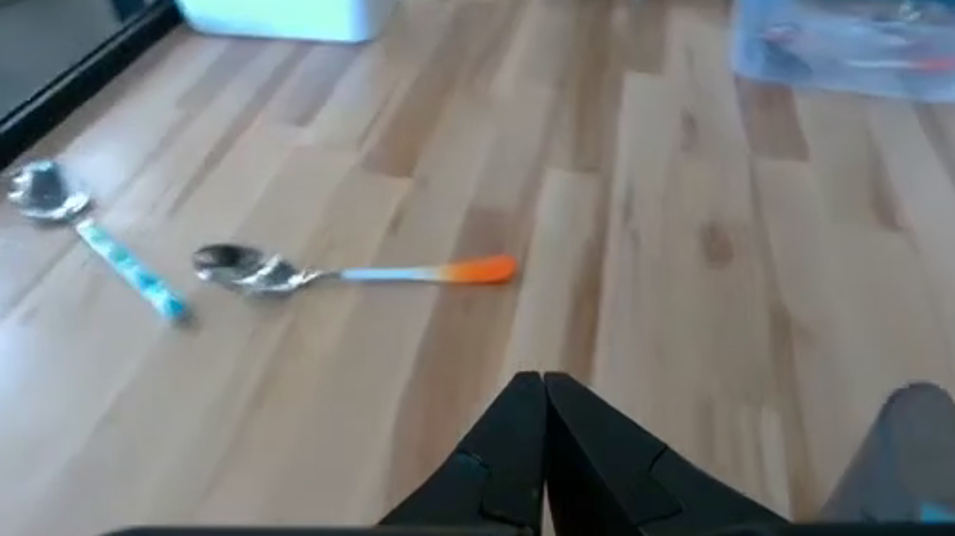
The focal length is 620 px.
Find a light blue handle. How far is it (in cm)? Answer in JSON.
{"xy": [171, 307], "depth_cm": 31.9}
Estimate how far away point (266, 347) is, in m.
0.31
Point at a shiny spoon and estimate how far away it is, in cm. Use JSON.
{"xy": [239, 268], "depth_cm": 32.7}
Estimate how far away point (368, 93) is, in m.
0.48
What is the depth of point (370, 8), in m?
0.52
